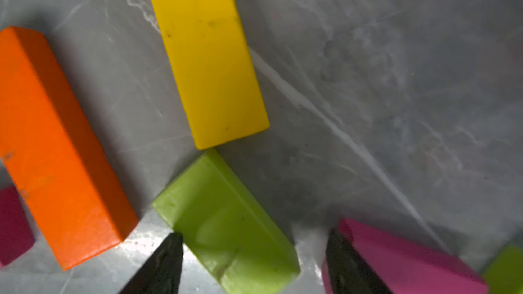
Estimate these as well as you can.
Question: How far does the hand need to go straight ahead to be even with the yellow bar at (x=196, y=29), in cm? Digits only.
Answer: 2.9

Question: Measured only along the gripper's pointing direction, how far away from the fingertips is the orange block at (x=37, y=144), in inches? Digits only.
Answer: 0.6

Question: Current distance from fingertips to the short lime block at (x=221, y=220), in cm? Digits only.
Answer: 1.5

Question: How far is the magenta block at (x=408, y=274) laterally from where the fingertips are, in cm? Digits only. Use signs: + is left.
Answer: -6.8

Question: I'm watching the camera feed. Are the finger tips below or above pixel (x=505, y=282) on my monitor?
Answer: above

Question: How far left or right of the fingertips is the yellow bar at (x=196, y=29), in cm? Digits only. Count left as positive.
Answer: +1.9

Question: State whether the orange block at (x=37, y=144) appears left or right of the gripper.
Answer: left

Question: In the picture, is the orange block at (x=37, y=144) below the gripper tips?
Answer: no

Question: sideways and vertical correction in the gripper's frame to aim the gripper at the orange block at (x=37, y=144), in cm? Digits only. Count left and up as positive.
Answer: (+8.5, +3.6)

